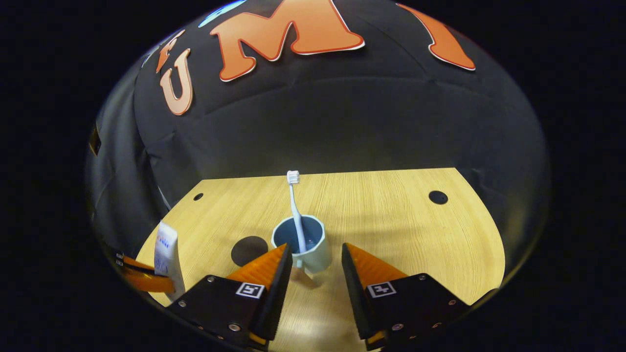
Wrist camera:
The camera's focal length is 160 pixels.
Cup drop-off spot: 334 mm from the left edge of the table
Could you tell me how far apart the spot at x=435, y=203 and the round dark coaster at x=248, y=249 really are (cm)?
43.5 cm
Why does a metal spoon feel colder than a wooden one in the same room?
Metal conducts heat away from your hand faster than wood does, so it feels colder even at the same temperature.
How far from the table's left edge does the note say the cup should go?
The note says the cup should go 334 mm from the left edge of the table.
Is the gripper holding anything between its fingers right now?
No, nothing
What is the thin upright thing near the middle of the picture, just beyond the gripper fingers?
A toothbrush
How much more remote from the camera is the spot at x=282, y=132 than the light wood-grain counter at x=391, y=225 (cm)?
13.1 cm
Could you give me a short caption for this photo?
A robot gripper faces a blue cup holding a toothbrush on a light wooden table.
